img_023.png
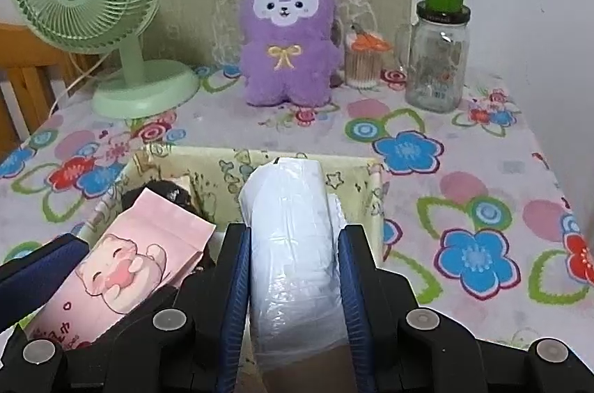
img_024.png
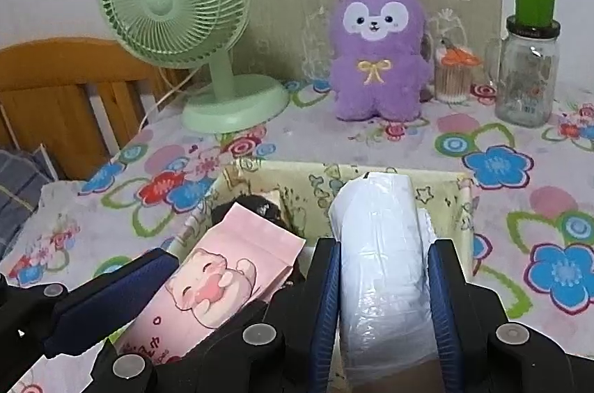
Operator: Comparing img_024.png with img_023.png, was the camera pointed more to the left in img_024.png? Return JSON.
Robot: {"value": "yes"}
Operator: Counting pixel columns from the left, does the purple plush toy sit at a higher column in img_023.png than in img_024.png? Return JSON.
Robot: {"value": "no"}
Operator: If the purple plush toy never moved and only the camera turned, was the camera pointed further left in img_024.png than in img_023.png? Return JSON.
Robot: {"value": "yes"}
